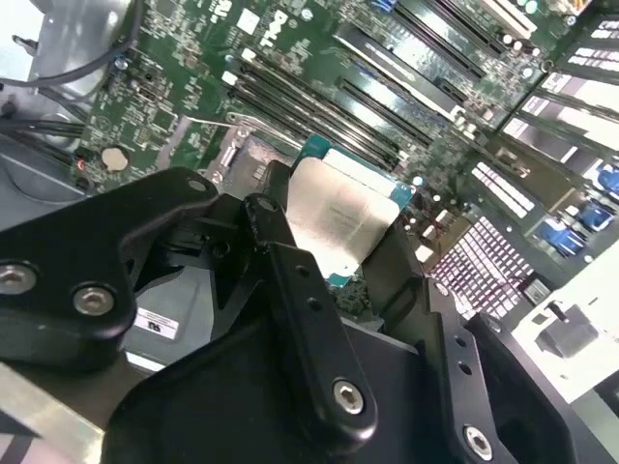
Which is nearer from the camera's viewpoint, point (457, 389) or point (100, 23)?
point (457, 389)

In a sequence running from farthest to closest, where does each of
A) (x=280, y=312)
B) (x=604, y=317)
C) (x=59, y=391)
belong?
(x=604, y=317) > (x=280, y=312) > (x=59, y=391)

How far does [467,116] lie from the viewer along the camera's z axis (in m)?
0.31

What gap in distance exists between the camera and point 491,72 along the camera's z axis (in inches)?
11.66

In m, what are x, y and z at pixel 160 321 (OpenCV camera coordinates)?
(-0.104, 0.064, 0.268)

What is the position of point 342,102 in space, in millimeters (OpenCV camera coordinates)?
(28, -101, 304)

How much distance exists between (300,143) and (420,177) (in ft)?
0.36

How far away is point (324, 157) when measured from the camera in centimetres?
13.5

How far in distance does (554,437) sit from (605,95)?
310 mm

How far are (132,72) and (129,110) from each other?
1.16 inches

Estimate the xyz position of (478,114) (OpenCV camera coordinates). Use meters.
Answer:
(0.140, -0.095, 0.312)

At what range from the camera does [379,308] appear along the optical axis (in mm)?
134

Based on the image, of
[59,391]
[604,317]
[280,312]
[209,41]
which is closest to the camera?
[59,391]

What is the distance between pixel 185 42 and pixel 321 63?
101 mm

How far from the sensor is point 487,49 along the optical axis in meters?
0.28

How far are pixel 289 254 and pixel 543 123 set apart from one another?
0.27m

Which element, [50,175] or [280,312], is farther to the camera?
[50,175]

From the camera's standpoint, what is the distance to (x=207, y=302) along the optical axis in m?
0.31

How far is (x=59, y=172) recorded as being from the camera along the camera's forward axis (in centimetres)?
32.7

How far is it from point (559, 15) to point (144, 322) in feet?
1.22

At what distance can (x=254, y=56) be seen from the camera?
27.9 centimetres

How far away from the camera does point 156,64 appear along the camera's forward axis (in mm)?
284

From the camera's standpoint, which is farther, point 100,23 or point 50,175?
point 50,175
